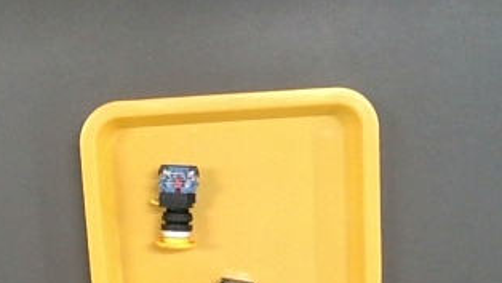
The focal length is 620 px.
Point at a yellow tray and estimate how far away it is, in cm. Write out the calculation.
Pixel: (283, 211)
Edge pixels: (93, 280), (379, 262)
Apparent size = √((379 - 93)² + (280 - 262)²) = 287 px
Actual size ≈ 26.3 cm
Distance = focal length · actual size / apparent size = 620 · 26.3 / 287 = 56.8 cm
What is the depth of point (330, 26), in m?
0.559
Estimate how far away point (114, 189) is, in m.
0.587
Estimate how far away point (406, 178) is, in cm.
57.5
